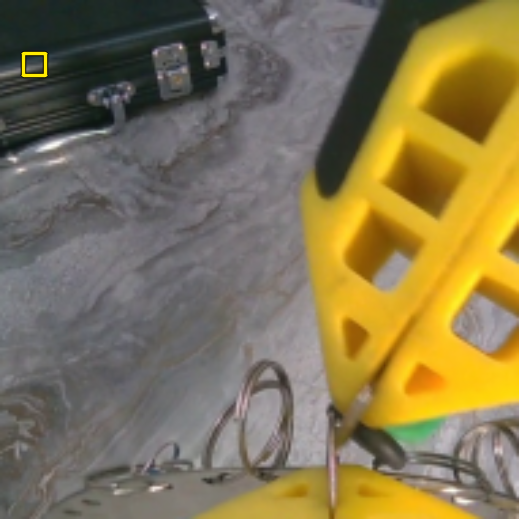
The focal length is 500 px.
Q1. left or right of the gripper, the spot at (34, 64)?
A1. left

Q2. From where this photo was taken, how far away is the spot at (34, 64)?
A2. ~33.7cm

